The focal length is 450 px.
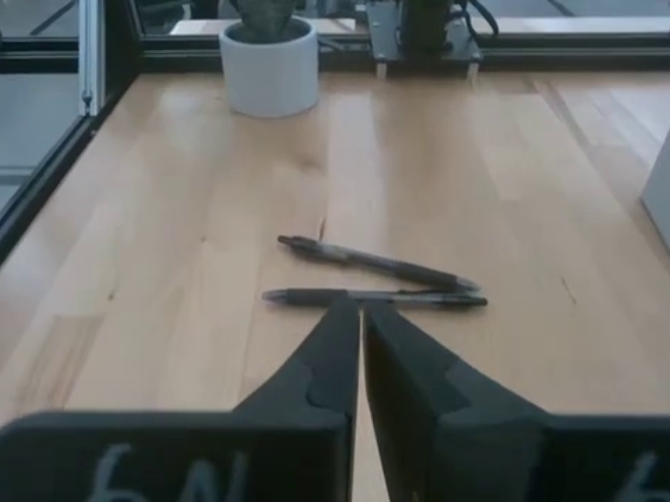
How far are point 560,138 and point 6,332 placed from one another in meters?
0.487

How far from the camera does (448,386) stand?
65 mm

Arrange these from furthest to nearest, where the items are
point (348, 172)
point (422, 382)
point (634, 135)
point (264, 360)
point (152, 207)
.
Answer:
point (634, 135) → point (348, 172) → point (152, 207) → point (264, 360) → point (422, 382)

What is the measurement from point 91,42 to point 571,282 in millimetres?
517

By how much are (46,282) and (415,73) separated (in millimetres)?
452

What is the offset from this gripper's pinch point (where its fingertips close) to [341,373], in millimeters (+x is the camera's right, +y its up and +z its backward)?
(-6, 0, 41)

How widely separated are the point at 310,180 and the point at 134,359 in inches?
8.05

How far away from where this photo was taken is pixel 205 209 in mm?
363

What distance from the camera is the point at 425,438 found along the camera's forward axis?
2.61 inches

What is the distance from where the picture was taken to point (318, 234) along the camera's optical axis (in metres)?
0.342

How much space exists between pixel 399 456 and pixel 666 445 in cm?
5.1

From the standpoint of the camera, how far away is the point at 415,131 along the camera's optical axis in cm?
45.0

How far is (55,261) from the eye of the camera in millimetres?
319

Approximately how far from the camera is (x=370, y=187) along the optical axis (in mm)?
385

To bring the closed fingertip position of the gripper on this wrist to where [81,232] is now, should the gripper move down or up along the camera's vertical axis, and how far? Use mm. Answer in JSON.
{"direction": "up", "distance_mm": 33}

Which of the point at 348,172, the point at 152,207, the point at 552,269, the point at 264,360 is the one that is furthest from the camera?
the point at 348,172

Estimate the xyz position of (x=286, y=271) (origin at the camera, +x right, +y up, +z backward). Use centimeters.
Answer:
(-3.4, -1.4, -31.5)

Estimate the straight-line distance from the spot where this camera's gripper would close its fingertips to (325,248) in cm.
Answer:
21.4

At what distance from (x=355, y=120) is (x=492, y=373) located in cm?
29.9

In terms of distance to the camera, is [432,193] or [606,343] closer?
[606,343]

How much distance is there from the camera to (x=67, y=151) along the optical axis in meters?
0.418

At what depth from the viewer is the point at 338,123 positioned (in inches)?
18.16

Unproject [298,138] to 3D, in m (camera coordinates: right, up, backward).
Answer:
(-0.037, 0.110, -0.440)

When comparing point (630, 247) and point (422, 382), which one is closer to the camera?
point (422, 382)

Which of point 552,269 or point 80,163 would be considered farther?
point 80,163

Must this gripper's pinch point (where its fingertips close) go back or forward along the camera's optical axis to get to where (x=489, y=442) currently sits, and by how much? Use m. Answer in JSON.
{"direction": "back", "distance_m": 0.061}

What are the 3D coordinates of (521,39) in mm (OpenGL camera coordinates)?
(236, 268, -573)
